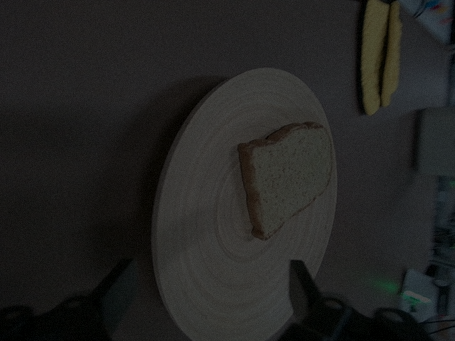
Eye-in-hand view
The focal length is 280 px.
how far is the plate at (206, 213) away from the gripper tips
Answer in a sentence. The gap is 10.8 cm.
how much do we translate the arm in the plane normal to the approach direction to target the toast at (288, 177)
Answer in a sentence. You'd go 8.0 cm right and 4.2 cm up.
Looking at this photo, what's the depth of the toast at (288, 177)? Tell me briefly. 33.2 cm.
